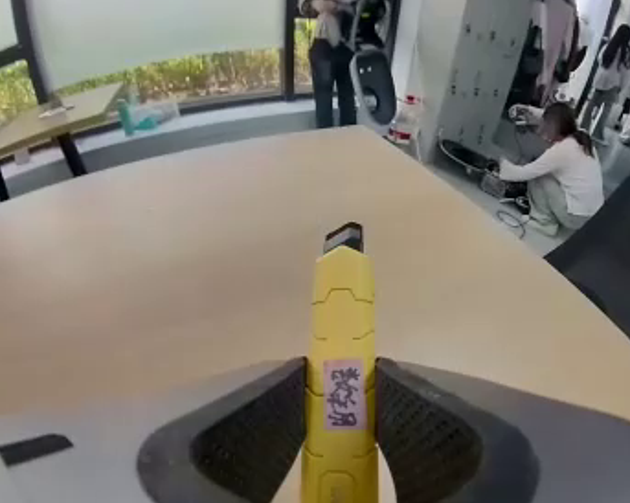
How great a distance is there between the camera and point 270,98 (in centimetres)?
197.6

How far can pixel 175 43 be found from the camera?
1.493m

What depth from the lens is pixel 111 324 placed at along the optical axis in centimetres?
25.4

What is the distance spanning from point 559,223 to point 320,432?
2.336m

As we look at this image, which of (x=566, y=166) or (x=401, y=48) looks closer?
(x=566, y=166)

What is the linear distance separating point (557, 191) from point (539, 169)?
7.77 inches

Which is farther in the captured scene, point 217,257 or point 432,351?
point 217,257

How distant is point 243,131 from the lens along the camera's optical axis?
5.940 feet

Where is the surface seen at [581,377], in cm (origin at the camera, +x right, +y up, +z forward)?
(27.8, -14.2, 21.0)

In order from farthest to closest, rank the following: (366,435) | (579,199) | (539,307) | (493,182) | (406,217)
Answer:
(493,182) → (579,199) → (406,217) → (539,307) → (366,435)

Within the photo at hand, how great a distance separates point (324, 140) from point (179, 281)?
417 mm

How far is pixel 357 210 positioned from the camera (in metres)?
0.398

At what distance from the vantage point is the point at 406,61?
1.914 metres

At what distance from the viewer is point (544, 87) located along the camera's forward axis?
2164 millimetres

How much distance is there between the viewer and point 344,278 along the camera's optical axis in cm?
12.3

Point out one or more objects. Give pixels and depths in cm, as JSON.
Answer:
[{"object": "yellow utility knife", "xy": [340, 391], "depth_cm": 10.5}, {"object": "tan table", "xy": [125, 267], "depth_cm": 30.5}]

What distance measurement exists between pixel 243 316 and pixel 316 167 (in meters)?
0.310

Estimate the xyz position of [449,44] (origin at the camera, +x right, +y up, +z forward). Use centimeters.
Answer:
(92.2, 144.8, 151.3)
